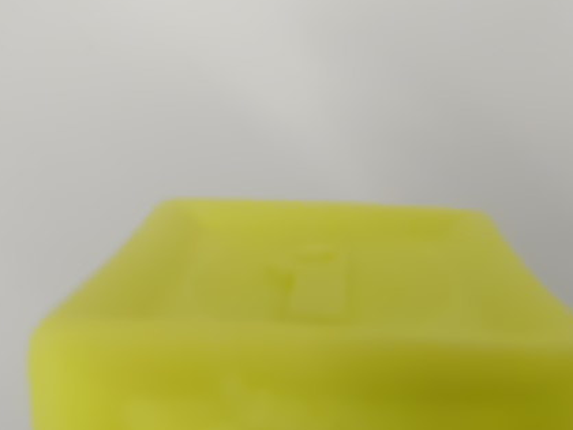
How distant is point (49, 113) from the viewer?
0.36 metres

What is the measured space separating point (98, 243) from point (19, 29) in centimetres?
11.2

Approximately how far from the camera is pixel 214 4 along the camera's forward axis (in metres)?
0.34

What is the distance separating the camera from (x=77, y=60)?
34.9 cm

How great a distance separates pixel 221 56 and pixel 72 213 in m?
0.11

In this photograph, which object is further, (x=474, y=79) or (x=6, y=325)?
(x=6, y=325)

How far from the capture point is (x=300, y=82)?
1.142 ft

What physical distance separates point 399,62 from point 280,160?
0.254 feet

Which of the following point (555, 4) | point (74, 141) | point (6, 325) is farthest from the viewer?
point (6, 325)

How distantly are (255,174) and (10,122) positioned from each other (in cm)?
12.5

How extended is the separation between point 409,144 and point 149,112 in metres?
0.13

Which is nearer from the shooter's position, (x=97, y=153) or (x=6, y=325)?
(x=97, y=153)

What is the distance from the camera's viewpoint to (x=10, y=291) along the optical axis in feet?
1.25

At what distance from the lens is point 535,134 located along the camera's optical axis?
0.35 meters

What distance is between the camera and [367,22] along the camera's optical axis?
0.34 meters

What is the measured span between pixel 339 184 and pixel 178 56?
0.338 feet

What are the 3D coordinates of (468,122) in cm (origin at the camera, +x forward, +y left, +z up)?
(35.0, -9.3, 4.7)

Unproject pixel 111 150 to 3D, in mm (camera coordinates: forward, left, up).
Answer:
(360, 90, 33)

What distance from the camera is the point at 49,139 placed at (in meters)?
0.36

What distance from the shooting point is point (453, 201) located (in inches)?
14.18

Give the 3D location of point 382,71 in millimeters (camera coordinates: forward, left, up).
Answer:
(345, -48, 71)

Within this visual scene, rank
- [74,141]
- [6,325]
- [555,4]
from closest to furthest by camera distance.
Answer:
[555,4]
[74,141]
[6,325]
